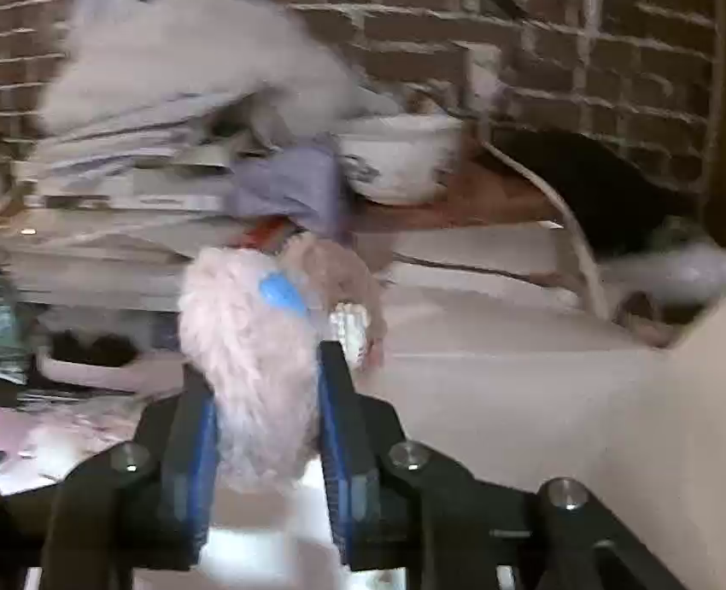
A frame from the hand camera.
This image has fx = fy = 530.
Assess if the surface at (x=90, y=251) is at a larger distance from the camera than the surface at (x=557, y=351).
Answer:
yes
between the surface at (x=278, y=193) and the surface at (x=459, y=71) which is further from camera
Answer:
the surface at (x=459, y=71)
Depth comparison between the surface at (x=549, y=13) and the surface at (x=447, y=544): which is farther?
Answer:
the surface at (x=549, y=13)
